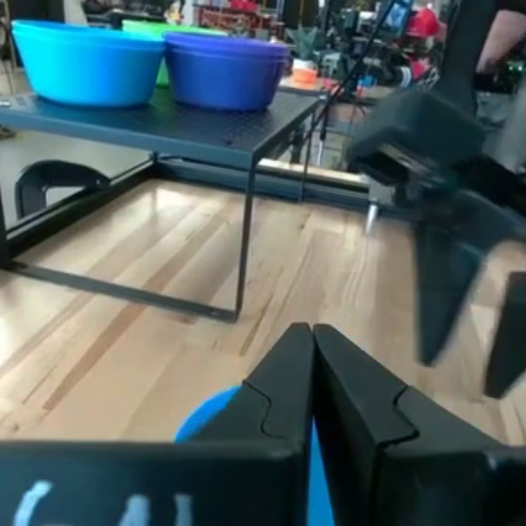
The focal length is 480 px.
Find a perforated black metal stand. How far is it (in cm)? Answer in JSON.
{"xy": [221, 139], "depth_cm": 33.5}
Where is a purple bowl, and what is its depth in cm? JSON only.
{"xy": [228, 82], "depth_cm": 41.1}
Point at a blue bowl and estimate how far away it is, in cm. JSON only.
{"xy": [91, 65], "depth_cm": 35.9}
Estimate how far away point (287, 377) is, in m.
0.08
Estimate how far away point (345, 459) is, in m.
0.08
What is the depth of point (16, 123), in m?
0.34
